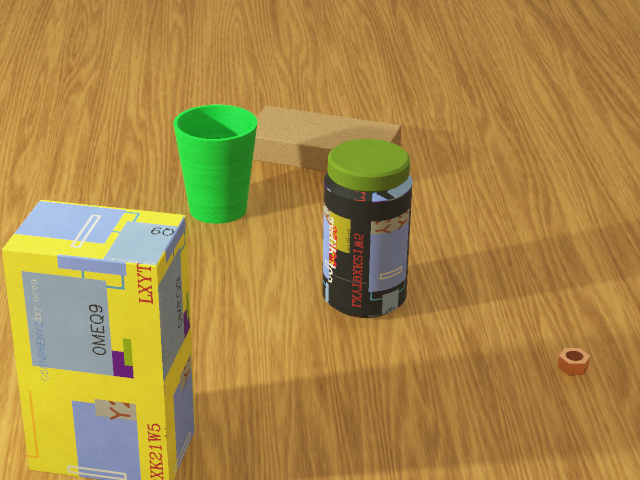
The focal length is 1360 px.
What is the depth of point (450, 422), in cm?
91.3
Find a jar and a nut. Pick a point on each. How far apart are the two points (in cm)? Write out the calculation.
Jar: at (366, 227), depth ≈ 97.4 cm
Nut: at (573, 361), depth ≈ 95.8 cm
Offset in the image plane ≈ 17.4 cm
Depth offset = 97.4 - 95.8 = 1.6 cm
Straight-line distance = √(offset in the image plane² + depth offset²) = √(17.4² + 1.6²) = 17.5 cm
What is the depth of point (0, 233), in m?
1.123
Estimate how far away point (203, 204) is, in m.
1.132
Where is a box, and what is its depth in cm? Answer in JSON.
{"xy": [311, 136], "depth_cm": 123.2}
